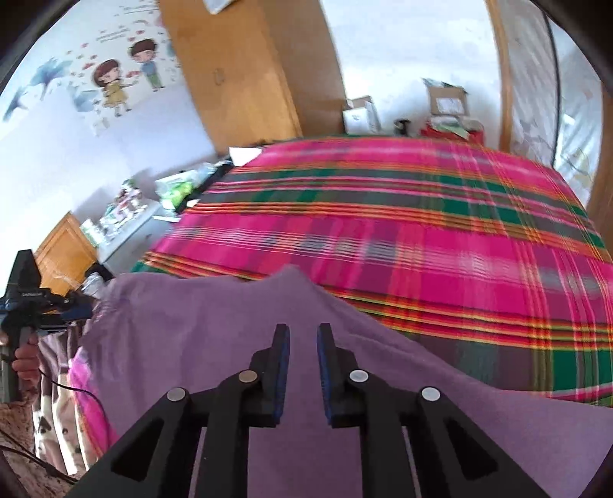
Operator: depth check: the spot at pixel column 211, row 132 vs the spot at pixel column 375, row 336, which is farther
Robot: The spot at pixel column 211, row 132
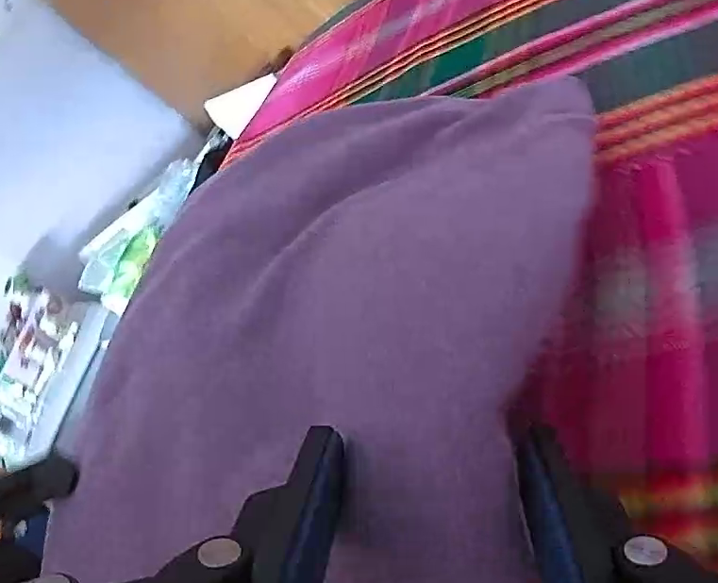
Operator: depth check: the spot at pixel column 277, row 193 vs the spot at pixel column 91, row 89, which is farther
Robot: The spot at pixel column 91, row 89
